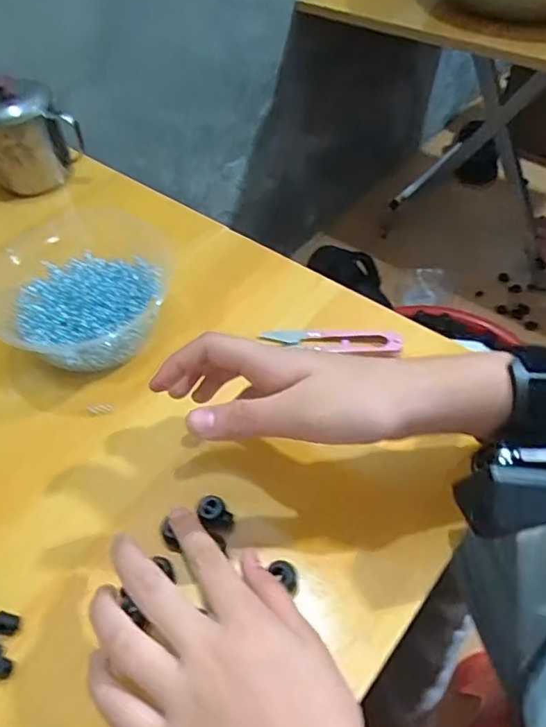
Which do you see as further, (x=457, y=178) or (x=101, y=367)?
(x=457, y=178)

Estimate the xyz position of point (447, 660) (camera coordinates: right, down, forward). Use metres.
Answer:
(0.181, 0.308, 0.609)

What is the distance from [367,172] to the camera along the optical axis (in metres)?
1.31

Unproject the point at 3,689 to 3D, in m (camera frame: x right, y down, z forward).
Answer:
(-0.138, 0.166, 0.287)

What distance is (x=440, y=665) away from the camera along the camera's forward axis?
0.62 meters

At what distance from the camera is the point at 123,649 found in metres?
0.24

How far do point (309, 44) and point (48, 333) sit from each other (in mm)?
718

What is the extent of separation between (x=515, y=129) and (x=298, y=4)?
69.4cm

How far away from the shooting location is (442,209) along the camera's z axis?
120.6cm

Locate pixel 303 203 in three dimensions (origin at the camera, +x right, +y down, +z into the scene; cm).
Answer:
(5.9, -31.8, 109.4)

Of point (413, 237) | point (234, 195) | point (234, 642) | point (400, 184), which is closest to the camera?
point (234, 642)

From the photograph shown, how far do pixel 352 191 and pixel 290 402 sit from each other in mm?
1205

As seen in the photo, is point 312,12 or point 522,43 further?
point 312,12

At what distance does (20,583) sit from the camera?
12.48 inches

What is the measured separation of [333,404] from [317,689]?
0.12 m

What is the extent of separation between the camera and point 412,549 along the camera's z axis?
32.7cm

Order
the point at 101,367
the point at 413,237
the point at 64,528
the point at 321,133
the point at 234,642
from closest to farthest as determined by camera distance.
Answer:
the point at 234,642 < the point at 64,528 < the point at 101,367 < the point at 321,133 < the point at 413,237

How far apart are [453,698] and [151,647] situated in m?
0.56

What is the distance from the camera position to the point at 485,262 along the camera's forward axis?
1239 millimetres

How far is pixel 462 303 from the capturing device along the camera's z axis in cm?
111.0

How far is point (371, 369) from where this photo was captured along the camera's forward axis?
0.27m

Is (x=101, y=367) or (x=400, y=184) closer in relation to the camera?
(x=101, y=367)

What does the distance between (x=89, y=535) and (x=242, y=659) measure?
13.2cm
